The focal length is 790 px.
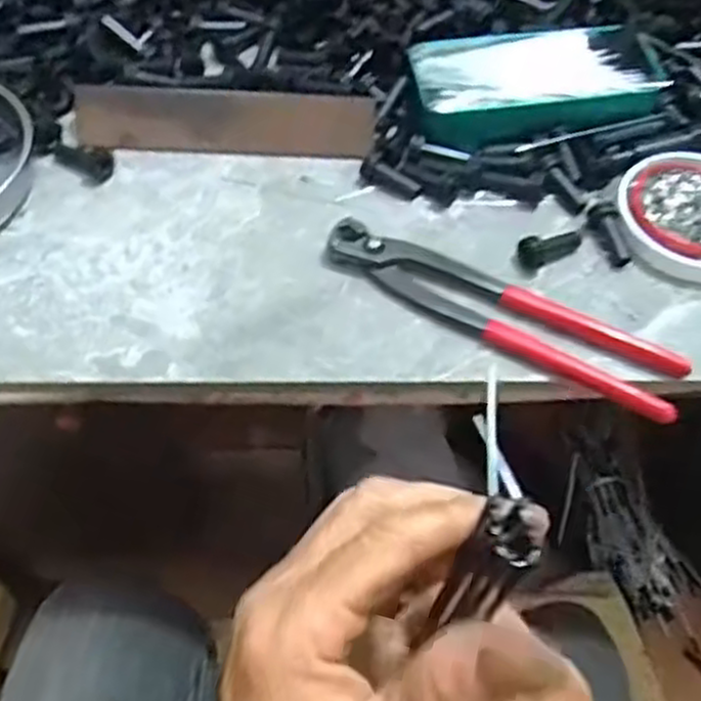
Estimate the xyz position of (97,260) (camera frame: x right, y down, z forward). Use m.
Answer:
(-0.141, -0.050, 0.439)

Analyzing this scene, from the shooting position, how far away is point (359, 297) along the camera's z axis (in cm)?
43.3

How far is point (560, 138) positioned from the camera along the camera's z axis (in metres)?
0.489

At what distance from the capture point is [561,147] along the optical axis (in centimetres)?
48.3

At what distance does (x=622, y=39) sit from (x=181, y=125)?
28.9 centimetres

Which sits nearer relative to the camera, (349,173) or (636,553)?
(349,173)

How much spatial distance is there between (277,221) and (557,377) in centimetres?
18.2

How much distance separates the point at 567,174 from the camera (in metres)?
0.473

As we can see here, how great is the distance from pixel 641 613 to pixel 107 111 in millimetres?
956

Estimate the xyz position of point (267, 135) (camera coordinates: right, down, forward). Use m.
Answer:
(-0.051, -0.133, 0.488)

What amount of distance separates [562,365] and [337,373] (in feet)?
0.376

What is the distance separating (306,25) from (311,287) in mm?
219

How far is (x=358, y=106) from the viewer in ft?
1.591

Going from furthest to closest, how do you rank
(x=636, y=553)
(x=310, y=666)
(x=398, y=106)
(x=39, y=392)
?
(x=636, y=553)
(x=398, y=106)
(x=39, y=392)
(x=310, y=666)

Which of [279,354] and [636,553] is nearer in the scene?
[279,354]

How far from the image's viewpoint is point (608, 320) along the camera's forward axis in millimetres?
432

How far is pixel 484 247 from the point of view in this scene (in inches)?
17.84

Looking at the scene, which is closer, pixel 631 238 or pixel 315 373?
pixel 315 373

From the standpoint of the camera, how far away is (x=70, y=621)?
0.533 m

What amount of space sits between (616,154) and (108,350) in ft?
1.056

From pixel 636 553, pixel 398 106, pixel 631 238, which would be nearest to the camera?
pixel 631 238

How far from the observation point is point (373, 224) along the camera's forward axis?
1.503ft

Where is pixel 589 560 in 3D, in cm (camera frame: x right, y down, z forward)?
(34.5, 30.2, 113.0)
